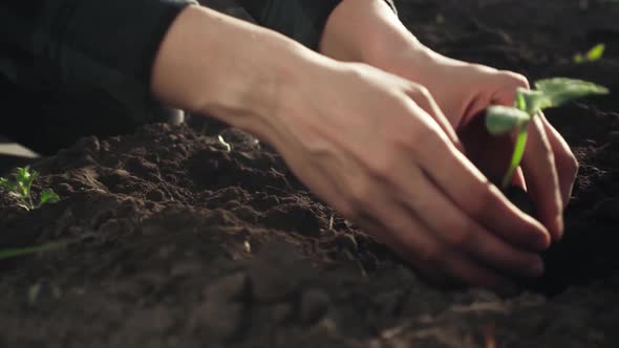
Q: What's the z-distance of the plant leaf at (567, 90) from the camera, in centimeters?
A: Approximately 48.2 cm
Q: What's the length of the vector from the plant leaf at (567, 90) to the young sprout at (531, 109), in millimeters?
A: Approximately 23 mm
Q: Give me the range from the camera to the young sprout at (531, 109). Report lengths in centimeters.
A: Approximately 47.8 cm
